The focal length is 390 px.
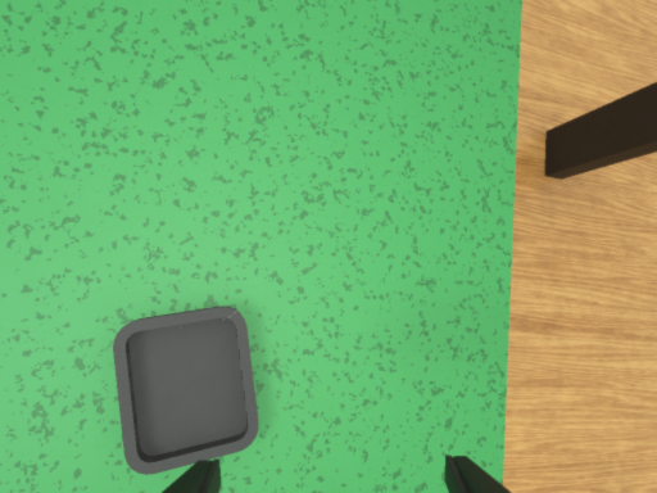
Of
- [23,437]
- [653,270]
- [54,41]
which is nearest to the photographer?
[23,437]

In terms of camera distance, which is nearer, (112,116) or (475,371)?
(112,116)

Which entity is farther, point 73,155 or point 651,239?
point 651,239

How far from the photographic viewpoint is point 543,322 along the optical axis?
1.396 m

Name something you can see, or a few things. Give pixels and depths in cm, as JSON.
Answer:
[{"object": "tray", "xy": [185, 388], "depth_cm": 26.1}]

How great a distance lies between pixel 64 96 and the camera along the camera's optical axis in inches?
10.16

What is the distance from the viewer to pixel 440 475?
312mm

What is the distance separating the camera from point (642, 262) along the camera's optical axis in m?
1.554

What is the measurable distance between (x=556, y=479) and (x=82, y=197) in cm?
168.7

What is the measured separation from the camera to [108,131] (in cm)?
26.4

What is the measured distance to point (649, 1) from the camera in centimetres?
169.2

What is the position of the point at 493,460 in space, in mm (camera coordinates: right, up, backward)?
(138, -179, -326)

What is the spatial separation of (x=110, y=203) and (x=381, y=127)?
21.2 cm

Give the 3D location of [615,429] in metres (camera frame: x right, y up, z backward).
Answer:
(1.069, -0.682, -1.448)

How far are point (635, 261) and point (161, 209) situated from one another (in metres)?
1.852

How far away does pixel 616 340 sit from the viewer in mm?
1484

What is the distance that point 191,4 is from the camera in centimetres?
28.7

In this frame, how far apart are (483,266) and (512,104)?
6.13 inches
